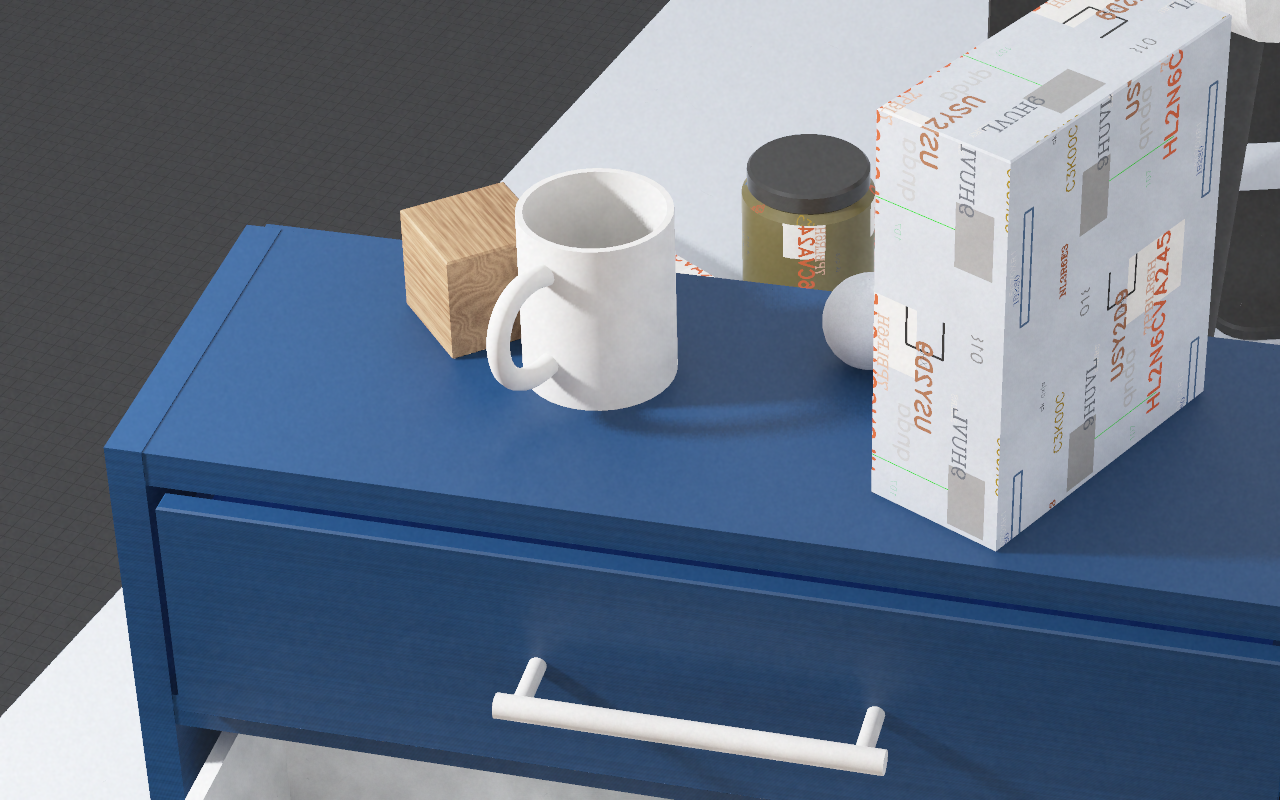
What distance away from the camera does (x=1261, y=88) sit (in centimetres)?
236.1

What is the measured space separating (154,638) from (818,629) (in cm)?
31.1

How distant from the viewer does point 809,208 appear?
2.36 m

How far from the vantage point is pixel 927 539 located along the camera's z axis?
1515 millimetres

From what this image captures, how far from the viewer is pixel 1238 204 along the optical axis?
249.3 centimetres

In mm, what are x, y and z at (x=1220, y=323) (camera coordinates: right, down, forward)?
(375, -49, 2379)

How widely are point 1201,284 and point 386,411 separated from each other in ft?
1.16

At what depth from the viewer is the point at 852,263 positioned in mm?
2389

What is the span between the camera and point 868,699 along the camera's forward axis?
60.55 inches

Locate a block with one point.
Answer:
[460,264]

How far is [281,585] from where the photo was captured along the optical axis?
158.5 centimetres

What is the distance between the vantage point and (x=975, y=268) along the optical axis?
56.63 inches

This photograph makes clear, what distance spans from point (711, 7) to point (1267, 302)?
55.7 cm

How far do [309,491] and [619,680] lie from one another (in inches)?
6.08

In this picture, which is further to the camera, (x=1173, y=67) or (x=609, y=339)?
(x=609, y=339)

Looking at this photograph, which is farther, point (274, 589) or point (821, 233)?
point (821, 233)

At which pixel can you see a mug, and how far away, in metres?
(591, 292), 1.561 metres

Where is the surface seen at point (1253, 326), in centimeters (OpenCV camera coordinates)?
(39.5, -4.7, 237.2)

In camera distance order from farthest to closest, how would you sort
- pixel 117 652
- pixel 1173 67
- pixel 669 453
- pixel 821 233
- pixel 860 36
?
pixel 860 36 → pixel 821 233 → pixel 117 652 → pixel 669 453 → pixel 1173 67
